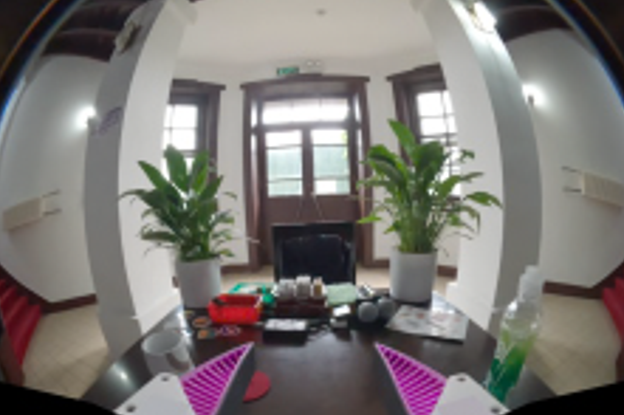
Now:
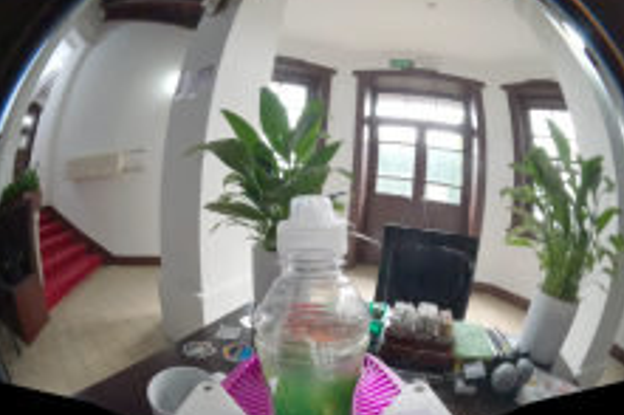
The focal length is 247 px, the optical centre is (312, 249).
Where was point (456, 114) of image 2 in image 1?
[340, 110]
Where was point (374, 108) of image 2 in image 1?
[260, 117]
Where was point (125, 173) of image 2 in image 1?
[47, 217]
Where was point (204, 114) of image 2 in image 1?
[115, 152]
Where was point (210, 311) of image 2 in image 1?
[147, 330]
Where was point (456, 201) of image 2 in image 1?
[345, 191]
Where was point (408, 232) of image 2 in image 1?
[289, 228]
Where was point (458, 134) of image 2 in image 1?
[343, 128]
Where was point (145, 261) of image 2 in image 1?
[80, 301]
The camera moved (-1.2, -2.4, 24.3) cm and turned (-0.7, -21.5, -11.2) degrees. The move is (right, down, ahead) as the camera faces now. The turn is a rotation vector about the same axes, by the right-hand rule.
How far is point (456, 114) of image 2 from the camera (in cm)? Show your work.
Same point in image 1: (340, 110)
Lens distortion: too large to triangulate
Depth ≈ 269.0 cm
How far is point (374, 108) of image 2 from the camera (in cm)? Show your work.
Same point in image 1: (260, 117)
Lens distortion: too large to triangulate
Depth ≈ 316.7 cm
